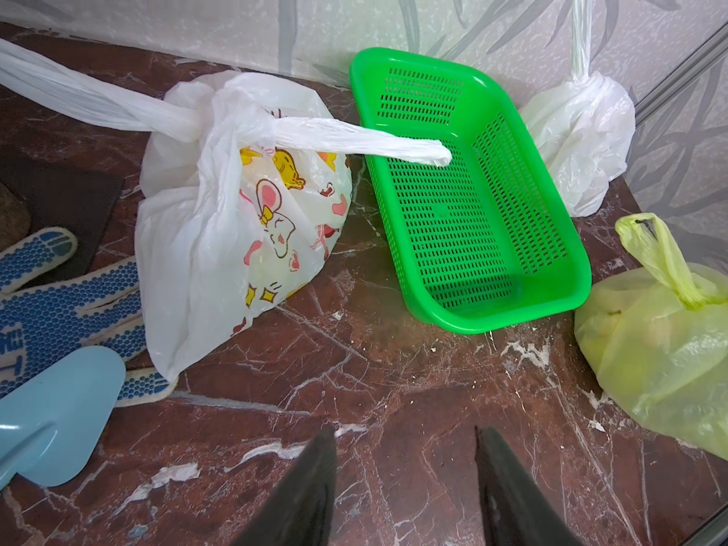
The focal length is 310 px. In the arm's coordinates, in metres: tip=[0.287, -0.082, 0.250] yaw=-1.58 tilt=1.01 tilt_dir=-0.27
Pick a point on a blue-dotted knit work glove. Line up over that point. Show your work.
Blue-dotted knit work glove: pixel (43, 308)
Where the gripper would land: (311, 446)
Offset right in the image ≈ -0.227 m
Offset up in the image ≈ 0.095 m
Image right, in the arm's axes = (cos(yaw), sin(yaw)) = (cos(-1.58), sin(-1.58)) = (-0.009, -1.000)
Image up, in the arm's axes = (-sin(yaw), cos(yaw)) = (1.000, -0.009)
Move = offset right × image right + offset up × image up = -0.227 × (-0.009, -1.000) + 0.095 × (1.000, -0.009) = (0.097, 0.226) m
Target = tip + move = (0.287, -0.082) + (0.097, 0.226) = (0.384, 0.144) m
Length of the move = √(0.097² + 0.226²) = 0.246 m
Lined up to begin with (within 0.02 m)? 0.246 ≥ 0.02, so no
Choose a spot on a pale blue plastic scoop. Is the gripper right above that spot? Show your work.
Pale blue plastic scoop: pixel (52, 415)
Where the gripper would land: (311, 446)
Offset right in the image ≈ -0.191 m
Offset up in the image ≈ 0.020 m
Image right, in the arm's axes = (cos(yaw), sin(yaw)) = (cos(-1.58), sin(-1.58)) = (-0.009, -1.000)
Image up, in the arm's axes = (-sin(yaw), cos(yaw)) = (1.000, -0.009)
Move = offset right × image right + offset up × image up = -0.191 × (-0.009, -1.000) + 0.020 × (1.000, -0.009) = (0.022, 0.191) m
Target = tip + move = (0.287, -0.082) + (0.022, 0.191) = (0.309, 0.109) m
Length of the move = √(0.022² + 0.191²) = 0.192 m
Lined up (within 0.02 m)? 0.192 ≥ 0.02, so no
